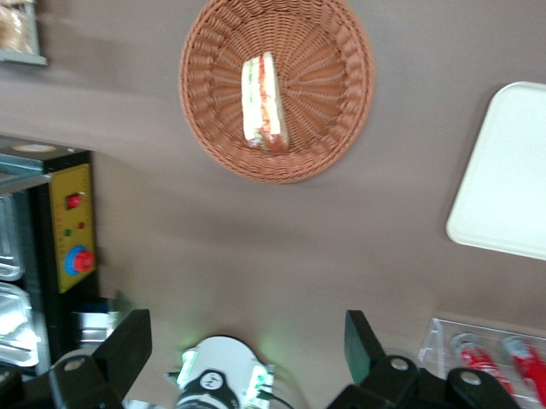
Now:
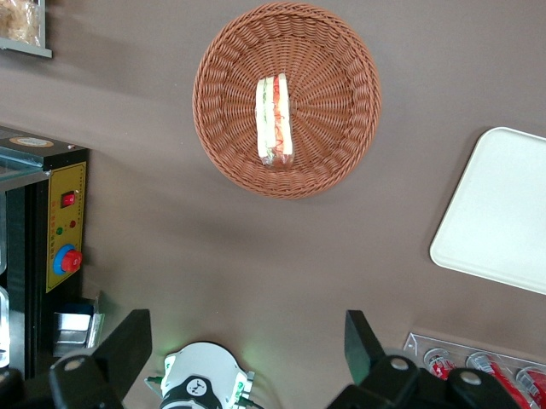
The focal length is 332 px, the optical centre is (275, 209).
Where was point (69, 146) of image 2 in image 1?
[70, 149]
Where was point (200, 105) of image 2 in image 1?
[187, 94]
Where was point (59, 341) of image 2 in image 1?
[81, 340]
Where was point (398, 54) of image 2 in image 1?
[391, 15]
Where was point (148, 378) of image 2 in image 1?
[169, 373]
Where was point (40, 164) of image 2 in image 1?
[40, 168]
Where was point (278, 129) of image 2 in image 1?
[264, 108]
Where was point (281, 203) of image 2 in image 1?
[282, 188]
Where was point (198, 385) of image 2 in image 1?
[213, 379]
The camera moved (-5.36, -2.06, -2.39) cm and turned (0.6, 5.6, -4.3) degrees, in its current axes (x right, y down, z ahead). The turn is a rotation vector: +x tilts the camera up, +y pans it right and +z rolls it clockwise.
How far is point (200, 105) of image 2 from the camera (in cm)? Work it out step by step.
In image 1: (187, 94)
Lens distortion: small
Corrected for the turn = (187, 94) rotated by (-0.6, -5.6, 4.3) degrees = (161, 87)
Disparity in x = 161 - 200 = -39 px
Pixels from centre = 161 - 275 = -114 px
Depth = (focal length · move right - pixels from centre · move ahead) / disparity = (332 · (-5.36) - (-114) · (-2.39)) / (-39) = (-1779.52 - 272.46) / (-39) = -2051.98 / (-39) = 52.6 cm
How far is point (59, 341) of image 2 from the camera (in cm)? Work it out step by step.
In image 1: (81, 340)
Lens distortion: small
Corrected for the turn = (81, 340) rotated by (-0.6, -5.6, 4.3) degrees = (23, 336)
Disparity in x = 23 - 59 = -36 px
Pixels from centre = 23 - 275 = -252 px
Depth = (focal length · move right - pixels from centre · move ahead) / disparity = (332 · (-5.36) - (-252) · (-2.39)) / (-36) = (-1779.52 - 602.28) / (-36) = -2381.8 / (-36) = 66.2 cm
